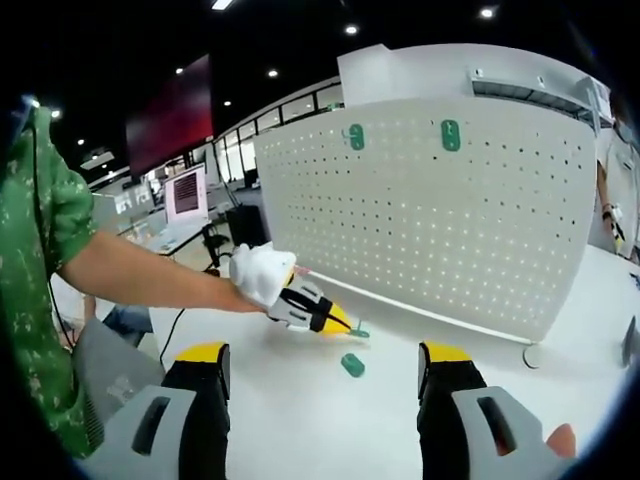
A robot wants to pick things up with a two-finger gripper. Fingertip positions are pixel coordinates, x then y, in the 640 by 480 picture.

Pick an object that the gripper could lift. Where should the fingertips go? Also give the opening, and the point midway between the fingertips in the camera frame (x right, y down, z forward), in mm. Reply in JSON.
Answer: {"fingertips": [[341, 373], [365, 359]], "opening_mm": 45, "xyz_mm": [46, 182, 286]}

